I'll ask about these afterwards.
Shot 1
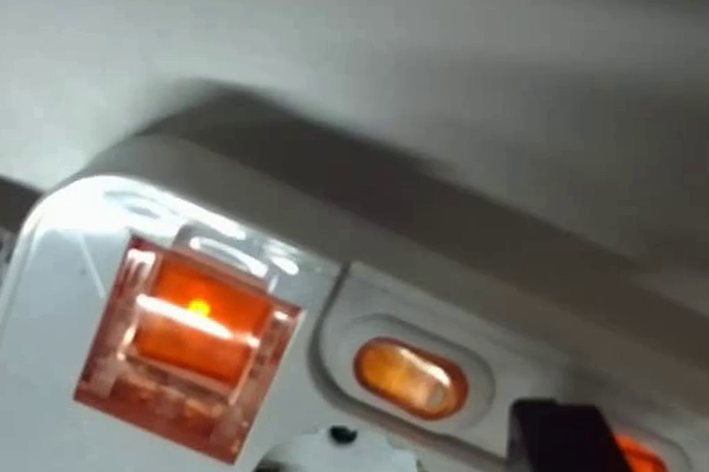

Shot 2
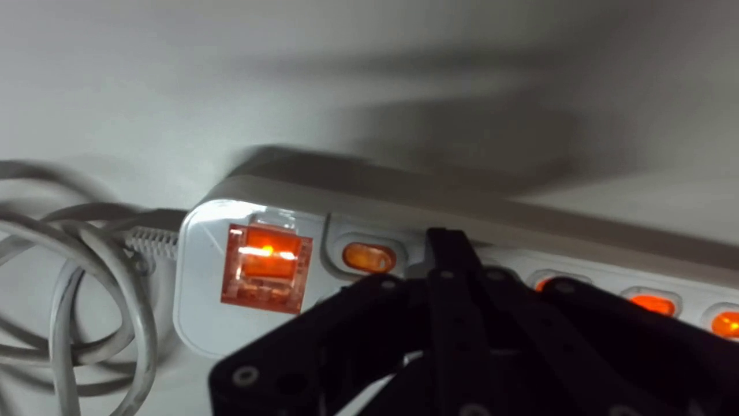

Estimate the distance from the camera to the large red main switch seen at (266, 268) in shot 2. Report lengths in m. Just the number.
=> 0.172
